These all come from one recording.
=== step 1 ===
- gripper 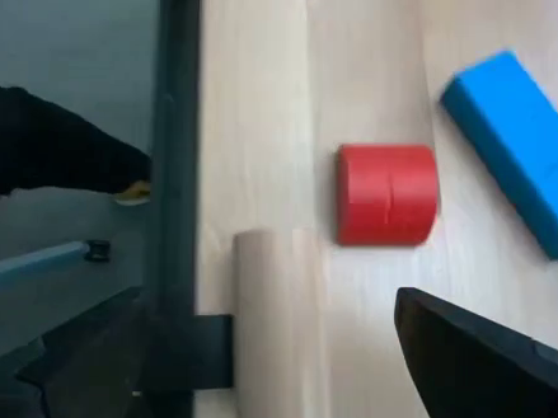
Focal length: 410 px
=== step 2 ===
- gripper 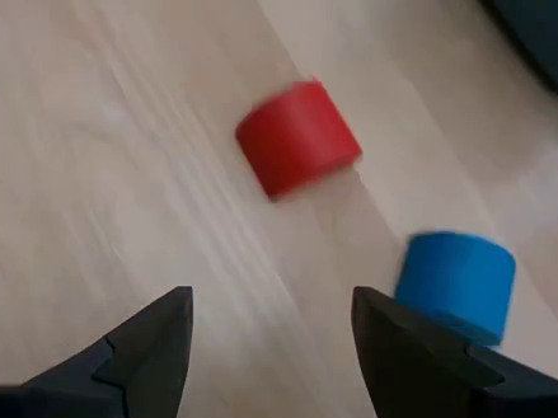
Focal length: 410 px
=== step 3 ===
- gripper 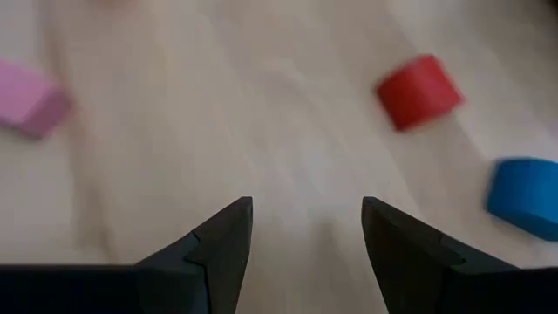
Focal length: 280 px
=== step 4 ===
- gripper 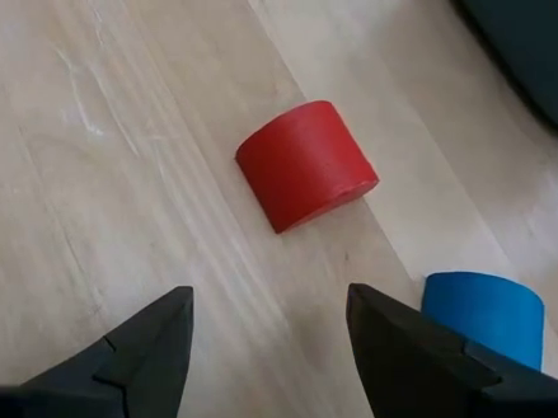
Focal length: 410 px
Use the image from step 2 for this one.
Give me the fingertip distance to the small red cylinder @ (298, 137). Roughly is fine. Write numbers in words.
Two inches.
